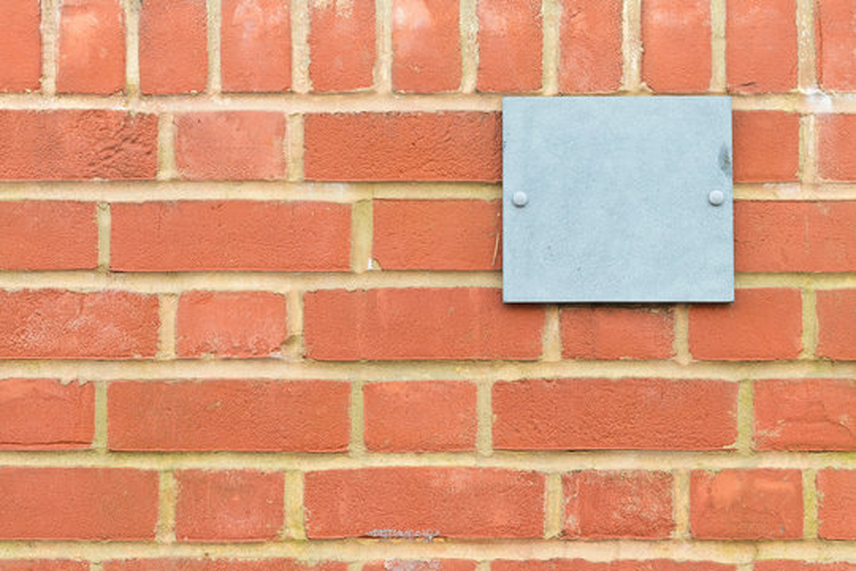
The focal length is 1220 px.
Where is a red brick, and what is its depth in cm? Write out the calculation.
Location: (614, 414)
Edge pixels: (496, 414), (734, 414)
Size in the image = 734 − 496 = 238 px
Real size ≈ 21.3 cm
Distance from the camera = focal length × real size ÷ size in the image = 1220 × 21.3 ÷ 238 = 109.2 cm
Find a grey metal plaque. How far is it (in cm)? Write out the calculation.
Location: (617, 199)
Edge pixels: (503, 195), (731, 203)
Size in the image = √((731 − 503)² + (203 − 195)²) = 228 px
Real size ≈ 20.3 cm
Distance from the camera = focal length × real size ÷ size in the image = 1220 × 20.3 ÷ 228 = 108.6 cm
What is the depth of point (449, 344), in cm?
109.8
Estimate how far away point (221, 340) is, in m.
1.101
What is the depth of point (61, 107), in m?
1.101
